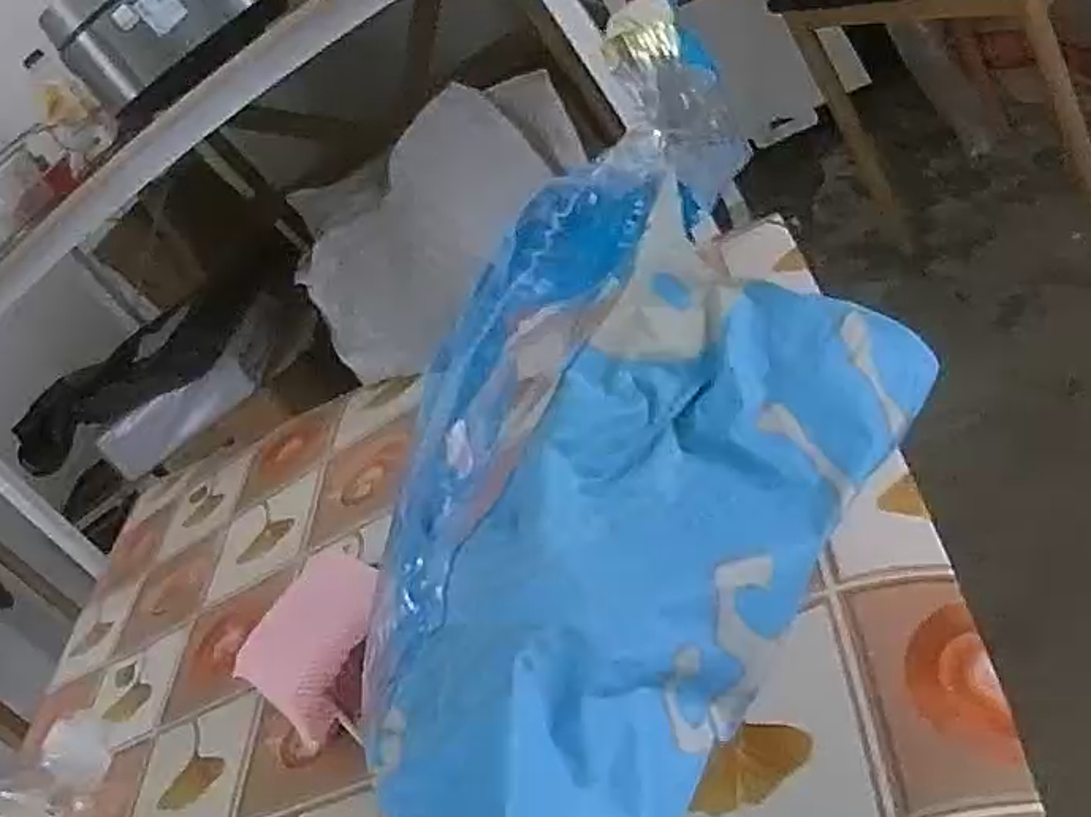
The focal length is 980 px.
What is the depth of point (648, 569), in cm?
7.6
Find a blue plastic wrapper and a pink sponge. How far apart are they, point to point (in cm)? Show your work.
Blue plastic wrapper: at (645, 445), depth ≈ 7.9 cm
Pink sponge: at (293, 659), depth ≈ 45.6 cm
Gap in the image plane ≈ 12.7 cm
Depth gap = 45.6 - 7.9 = 37.7 cm
Distance = sqrt(gap in the image plane^2 + depth gap^2) = sqrt(12.7^2 + 37.7^2) = 39.8 cm
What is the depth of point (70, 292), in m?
2.339
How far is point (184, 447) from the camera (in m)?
1.478
